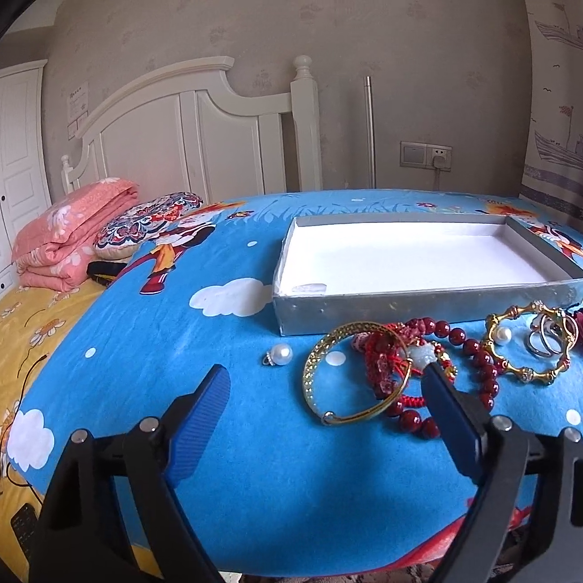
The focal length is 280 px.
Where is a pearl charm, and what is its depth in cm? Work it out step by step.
Pixel: (280, 353)
Edge pixels: (265, 354), (293, 354)
Size in pixels = 293 - 265 = 28 px
Actual size ≈ 1.7 cm
Distance = focal length · actual size / size in pixels = 280 · 1.7 / 28 = 17.0 cm
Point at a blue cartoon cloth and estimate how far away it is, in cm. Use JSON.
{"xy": [283, 494], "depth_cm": 9.9}
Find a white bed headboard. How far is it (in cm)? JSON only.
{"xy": [173, 130], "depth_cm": 80.3}
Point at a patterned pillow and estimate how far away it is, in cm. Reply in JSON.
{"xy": [141, 223], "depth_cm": 58.2}
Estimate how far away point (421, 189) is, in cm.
84.4
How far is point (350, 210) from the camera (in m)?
0.432
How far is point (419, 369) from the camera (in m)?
0.149
